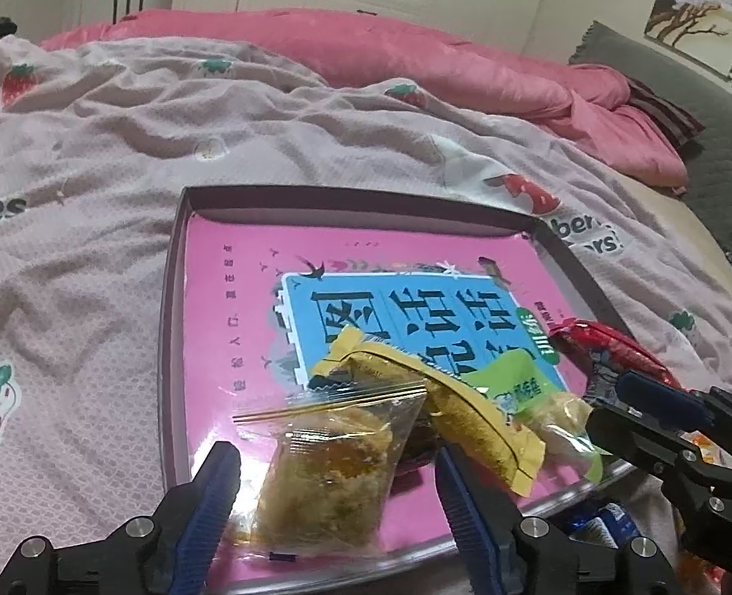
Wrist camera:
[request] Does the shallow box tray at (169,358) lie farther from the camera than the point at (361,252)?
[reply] Nope.
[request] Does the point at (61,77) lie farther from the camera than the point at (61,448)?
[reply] Yep.
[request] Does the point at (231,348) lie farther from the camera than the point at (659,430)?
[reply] Yep.
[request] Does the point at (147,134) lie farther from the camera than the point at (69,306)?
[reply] Yep.
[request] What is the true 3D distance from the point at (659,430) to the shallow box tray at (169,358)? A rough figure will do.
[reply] 20 centimetres.
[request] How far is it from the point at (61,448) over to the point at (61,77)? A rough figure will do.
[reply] 47 centimetres.
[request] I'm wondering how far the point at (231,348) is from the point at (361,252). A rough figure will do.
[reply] 12 centimetres.
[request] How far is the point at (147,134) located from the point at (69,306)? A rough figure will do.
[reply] 20 centimetres.
